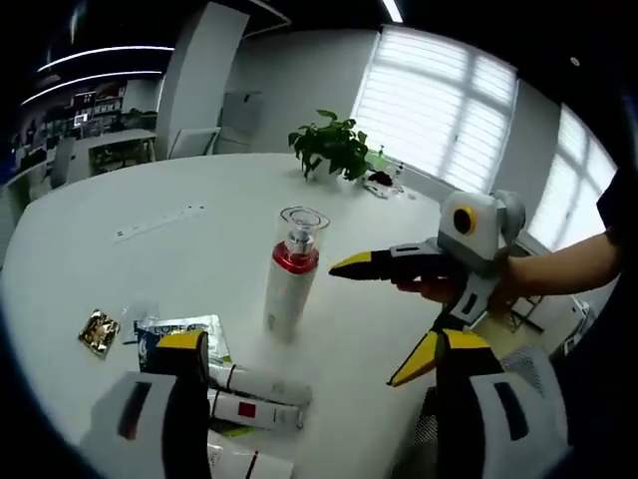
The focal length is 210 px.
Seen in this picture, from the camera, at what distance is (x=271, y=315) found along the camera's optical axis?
0.226 m

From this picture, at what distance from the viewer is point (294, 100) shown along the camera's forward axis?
2.395 metres

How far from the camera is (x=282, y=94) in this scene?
2.431 m

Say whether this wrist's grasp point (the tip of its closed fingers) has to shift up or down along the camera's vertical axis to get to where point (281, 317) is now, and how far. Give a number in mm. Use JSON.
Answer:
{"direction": "down", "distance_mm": 38}

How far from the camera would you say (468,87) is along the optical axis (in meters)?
1.454

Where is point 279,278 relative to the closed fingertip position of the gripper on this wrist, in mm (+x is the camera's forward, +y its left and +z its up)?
(70, 39, 13)

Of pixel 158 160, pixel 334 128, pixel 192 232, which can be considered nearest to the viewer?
pixel 192 232

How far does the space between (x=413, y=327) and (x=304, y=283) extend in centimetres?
24.1

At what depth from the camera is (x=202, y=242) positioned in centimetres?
36.4

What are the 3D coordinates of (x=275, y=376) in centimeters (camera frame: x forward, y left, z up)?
(17.7, 4.9, -13.9)

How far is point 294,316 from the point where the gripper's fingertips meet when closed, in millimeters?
116

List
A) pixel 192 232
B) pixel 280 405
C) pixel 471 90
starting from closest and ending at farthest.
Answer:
pixel 280 405
pixel 192 232
pixel 471 90

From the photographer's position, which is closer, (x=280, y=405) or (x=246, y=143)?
(x=280, y=405)

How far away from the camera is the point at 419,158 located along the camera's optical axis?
2.044 m

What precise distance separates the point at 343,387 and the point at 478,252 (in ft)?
0.690

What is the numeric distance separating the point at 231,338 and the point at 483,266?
0.289 m

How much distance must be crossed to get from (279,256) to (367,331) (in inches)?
7.80

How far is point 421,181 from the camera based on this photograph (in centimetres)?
207.0

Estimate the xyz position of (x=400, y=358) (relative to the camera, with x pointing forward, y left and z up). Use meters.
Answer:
(0.262, -0.113, -0.178)

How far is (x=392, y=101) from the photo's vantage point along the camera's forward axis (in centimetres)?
194.9

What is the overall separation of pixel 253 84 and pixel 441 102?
2718 millimetres

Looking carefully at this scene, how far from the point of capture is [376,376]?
23.0 centimetres

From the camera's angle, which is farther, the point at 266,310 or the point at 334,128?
the point at 334,128

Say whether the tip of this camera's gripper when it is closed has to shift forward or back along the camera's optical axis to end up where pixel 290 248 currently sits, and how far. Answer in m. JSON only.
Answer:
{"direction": "forward", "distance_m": 0.063}

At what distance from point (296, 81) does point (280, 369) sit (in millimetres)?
3127

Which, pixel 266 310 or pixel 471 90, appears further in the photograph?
pixel 471 90

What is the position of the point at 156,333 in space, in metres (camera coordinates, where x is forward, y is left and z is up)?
(0.178, 0.208, -0.117)
